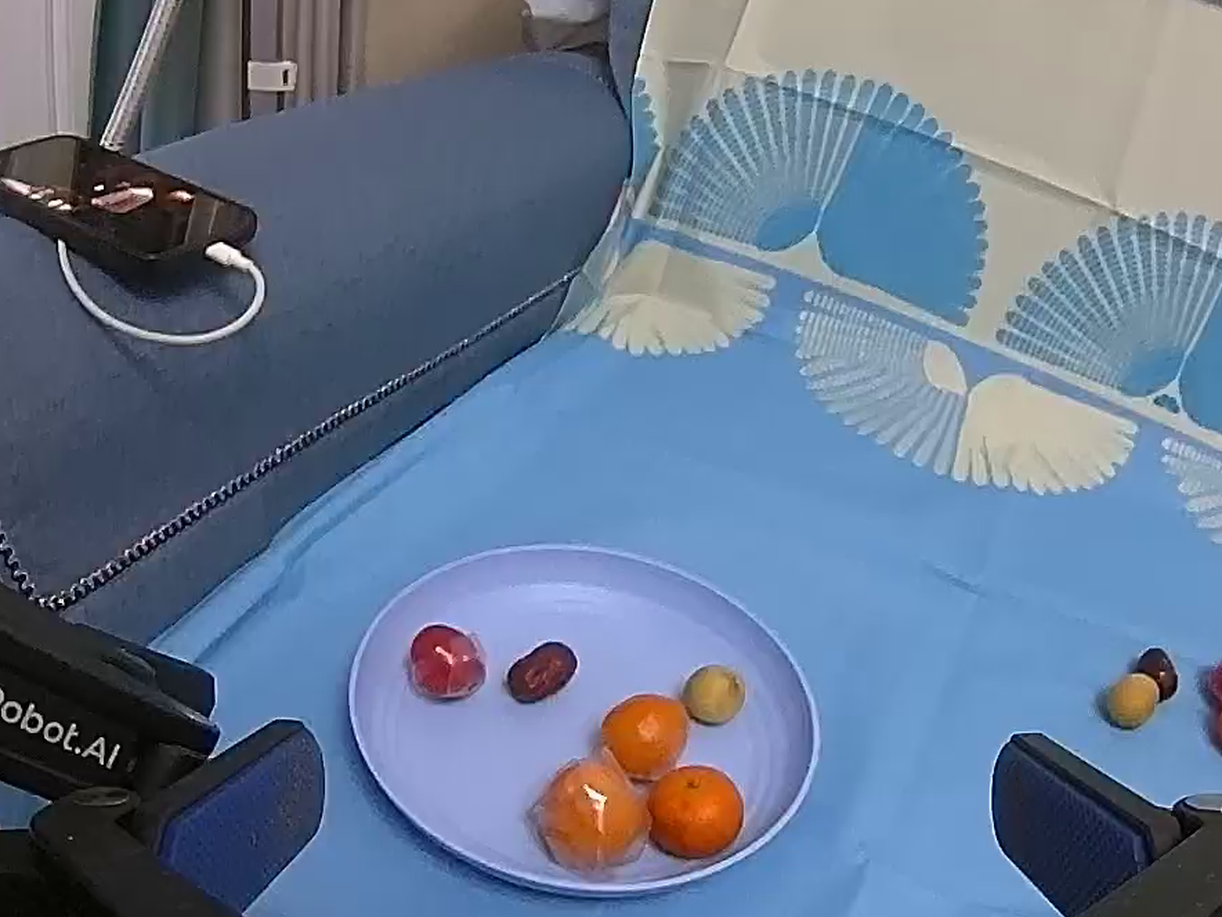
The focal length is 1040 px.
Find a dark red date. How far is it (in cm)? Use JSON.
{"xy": [541, 674], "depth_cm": 44.9}
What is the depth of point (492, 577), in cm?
49.5
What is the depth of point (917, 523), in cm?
62.9
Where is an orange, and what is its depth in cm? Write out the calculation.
Location: (694, 805)
Edge pixels: (650, 811), (743, 811)
Size in the image = 743 - 650 = 93 px
Real size ~ 3.6 cm
Depth = focal length * real size / size in the image = 1040 * 3.6 / 93 = 40.3 cm
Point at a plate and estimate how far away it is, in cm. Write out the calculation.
Location: (463, 773)
Edge pixels: (355, 664), (810, 778)
Size in the image = sqrt((810 - 355)**2 + (778 - 664)**2) = 469 px
Real size ~ 20.0 cm
Depth = focal length * real size / size in the image = 1040 * 20.0 / 469 = 44.3 cm
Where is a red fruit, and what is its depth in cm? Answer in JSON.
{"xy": [441, 661], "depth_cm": 43.2}
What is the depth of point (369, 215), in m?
0.556
